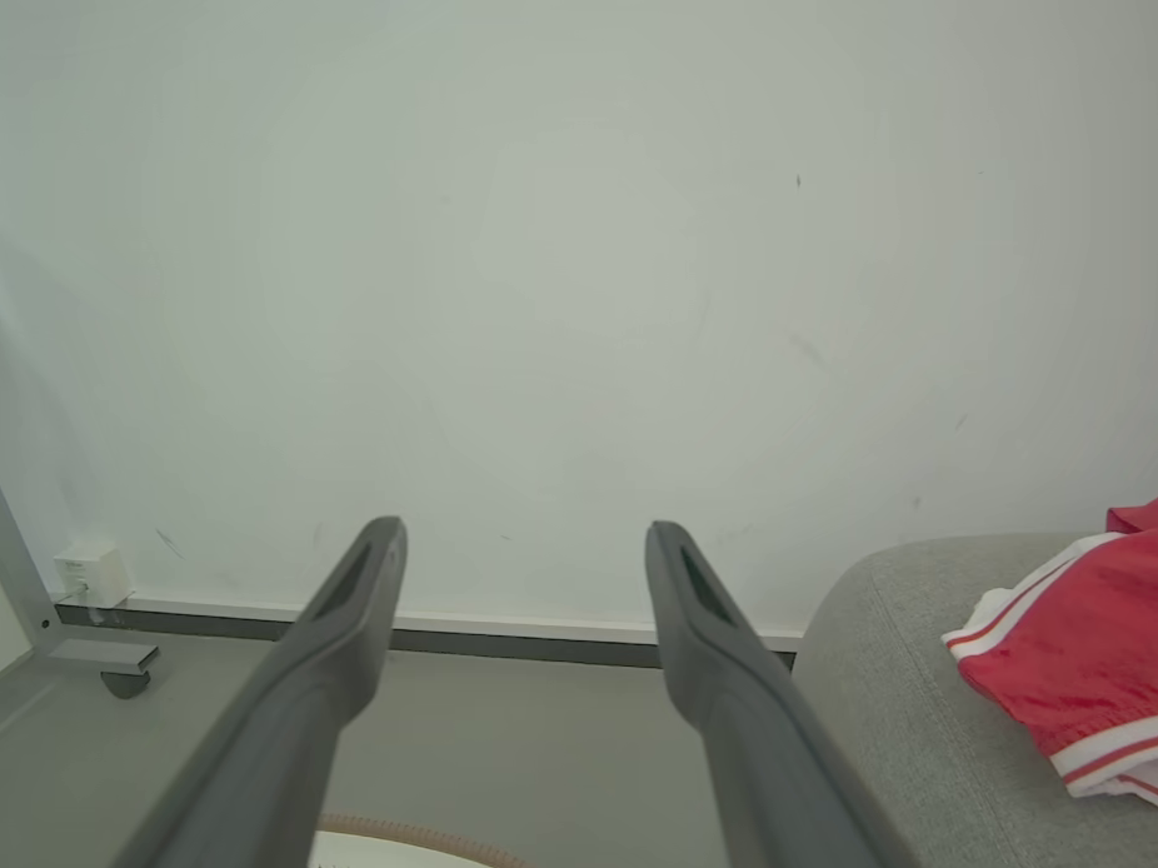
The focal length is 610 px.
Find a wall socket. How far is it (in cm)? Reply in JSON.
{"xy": [93, 573], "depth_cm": 95.1}
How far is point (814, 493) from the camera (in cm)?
70.5
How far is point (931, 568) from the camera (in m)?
0.427
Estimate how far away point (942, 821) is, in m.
0.291
